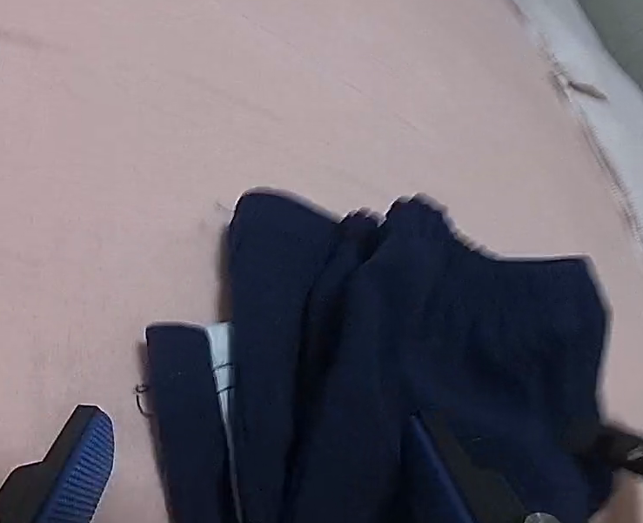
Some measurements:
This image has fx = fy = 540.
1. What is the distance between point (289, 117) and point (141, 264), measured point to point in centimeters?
11.7
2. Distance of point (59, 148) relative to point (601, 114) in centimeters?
89.9
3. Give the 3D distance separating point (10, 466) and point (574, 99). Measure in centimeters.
89.9
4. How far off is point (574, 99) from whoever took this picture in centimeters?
79.2
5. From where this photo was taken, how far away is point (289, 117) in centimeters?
24.6
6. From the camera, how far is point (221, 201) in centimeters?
19.4
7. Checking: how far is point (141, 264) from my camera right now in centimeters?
16.0
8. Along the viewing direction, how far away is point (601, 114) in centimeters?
81.8
